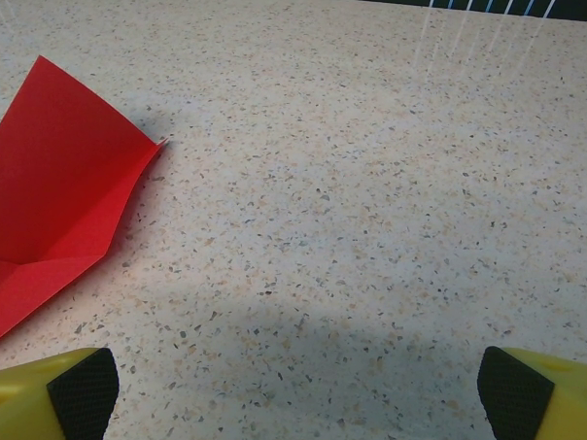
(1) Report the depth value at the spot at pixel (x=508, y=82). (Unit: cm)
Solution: about 30.3 cm
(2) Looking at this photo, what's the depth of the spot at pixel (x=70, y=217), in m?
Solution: about 0.204 m
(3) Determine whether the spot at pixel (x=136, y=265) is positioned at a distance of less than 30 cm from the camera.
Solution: yes
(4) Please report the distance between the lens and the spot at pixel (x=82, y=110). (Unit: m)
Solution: about 0.203 m
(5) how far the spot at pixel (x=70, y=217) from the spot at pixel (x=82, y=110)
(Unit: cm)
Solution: about 5.8 cm
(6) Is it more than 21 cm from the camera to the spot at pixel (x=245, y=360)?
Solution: no
